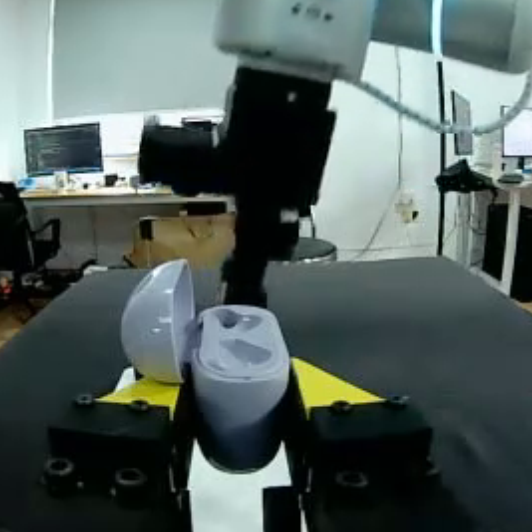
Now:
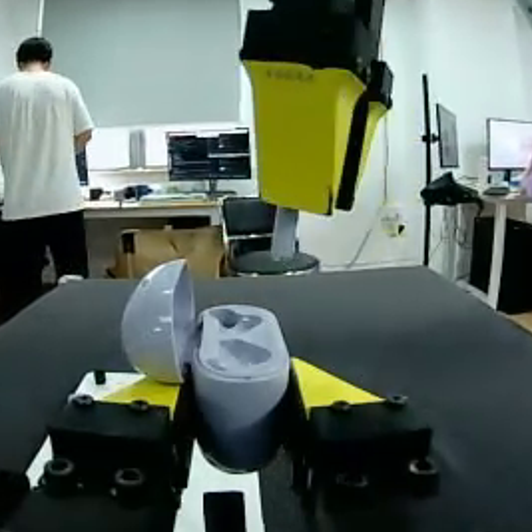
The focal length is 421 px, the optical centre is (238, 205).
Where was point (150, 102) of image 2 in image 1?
[164, 87]
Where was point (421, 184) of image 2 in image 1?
[435, 170]
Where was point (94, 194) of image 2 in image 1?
[109, 180]
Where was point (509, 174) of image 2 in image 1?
[522, 161]
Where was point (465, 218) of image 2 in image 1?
[479, 205]
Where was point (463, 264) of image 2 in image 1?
[476, 249]
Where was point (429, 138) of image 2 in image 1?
[444, 125]
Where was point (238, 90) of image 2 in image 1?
hidden
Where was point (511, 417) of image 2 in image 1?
out of view
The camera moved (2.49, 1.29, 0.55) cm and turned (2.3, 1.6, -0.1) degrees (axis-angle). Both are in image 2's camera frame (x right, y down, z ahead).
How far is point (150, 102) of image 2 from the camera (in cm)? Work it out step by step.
Match in image 1: (164, 87)
Lens distortion: small
With the camera's turn undone = (164, 87) rotated by (-2.3, -1.6, 0.1) degrees = (153, 104)
Disparity in x = 153 - 150 = 3 px, too small to triangulate
Depth ≈ 289.0 cm
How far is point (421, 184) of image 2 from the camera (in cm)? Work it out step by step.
Match in image 1: (435, 170)
Lens distortion: too large to triangulate
Depth ≈ 294.2 cm
